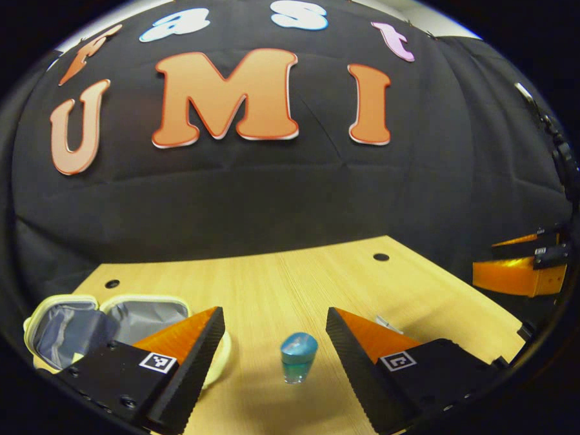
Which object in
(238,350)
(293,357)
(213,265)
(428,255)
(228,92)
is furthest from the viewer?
(428,255)

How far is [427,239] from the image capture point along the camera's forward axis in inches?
32.86

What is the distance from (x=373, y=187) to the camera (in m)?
0.656

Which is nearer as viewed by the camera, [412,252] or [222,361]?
[222,361]

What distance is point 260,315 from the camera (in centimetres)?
39.4

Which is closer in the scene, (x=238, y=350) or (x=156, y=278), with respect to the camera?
(x=238, y=350)

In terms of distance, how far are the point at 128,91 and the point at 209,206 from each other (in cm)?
48.2

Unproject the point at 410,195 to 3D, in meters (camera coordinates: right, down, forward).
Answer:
(0.482, -0.099, 0.719)

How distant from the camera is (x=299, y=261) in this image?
0.613 metres

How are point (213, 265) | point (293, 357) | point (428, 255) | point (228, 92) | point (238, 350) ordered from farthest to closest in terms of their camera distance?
point (428, 255) > point (213, 265) > point (228, 92) > point (238, 350) > point (293, 357)

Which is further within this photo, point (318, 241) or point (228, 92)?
point (318, 241)

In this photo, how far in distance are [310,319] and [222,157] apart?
1.609 feet

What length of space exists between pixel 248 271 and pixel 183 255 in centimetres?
22.3

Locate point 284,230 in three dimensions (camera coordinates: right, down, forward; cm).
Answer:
(-1.6, 4.4, 63.2)

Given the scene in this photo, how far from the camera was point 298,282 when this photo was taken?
514 mm

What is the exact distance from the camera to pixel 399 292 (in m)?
0.441

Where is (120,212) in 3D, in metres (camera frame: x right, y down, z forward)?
(-0.498, -0.021, 0.462)

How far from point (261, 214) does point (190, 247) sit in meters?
0.253

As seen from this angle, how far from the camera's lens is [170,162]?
46.2 centimetres

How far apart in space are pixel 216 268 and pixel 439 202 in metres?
0.969

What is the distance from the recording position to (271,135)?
1.663 feet

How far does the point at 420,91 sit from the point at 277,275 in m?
0.974

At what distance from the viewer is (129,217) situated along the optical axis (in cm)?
47.9
